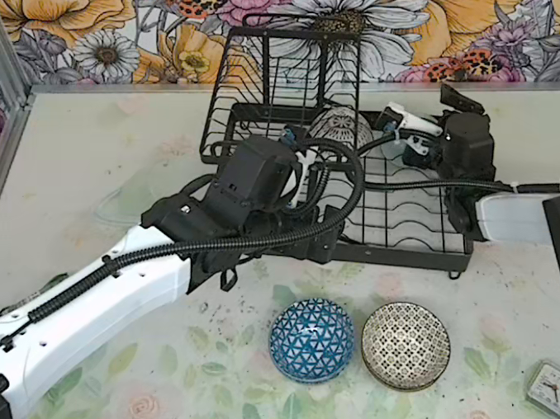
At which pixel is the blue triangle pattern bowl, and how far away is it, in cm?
(312, 339), 88.8 cm
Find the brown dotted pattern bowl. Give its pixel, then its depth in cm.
(406, 346), 87.6 cm
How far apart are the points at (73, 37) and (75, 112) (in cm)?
14.3
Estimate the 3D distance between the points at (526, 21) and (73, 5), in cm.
83.1
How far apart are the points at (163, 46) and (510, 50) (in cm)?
67.3
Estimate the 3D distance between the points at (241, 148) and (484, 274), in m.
0.550
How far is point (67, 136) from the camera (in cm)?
116.7
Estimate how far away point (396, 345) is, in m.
0.877
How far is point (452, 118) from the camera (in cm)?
85.2
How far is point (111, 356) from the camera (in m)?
0.900
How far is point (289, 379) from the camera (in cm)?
81.7
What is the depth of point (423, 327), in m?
0.871
